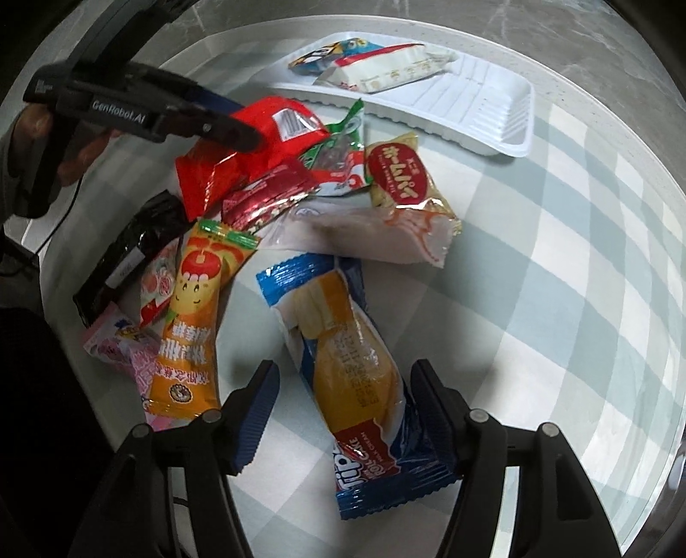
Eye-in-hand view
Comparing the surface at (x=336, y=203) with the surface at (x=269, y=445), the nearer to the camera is the surface at (x=269, y=445).
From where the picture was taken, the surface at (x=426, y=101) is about twenty centimetres away.
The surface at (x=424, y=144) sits seventeen centimetres from the camera.
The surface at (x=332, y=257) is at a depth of fifteen centimetres.
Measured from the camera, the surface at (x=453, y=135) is sixteen centimetres away.
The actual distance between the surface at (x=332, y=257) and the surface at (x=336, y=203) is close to four centimetres.
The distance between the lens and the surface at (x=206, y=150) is fifteen centimetres.
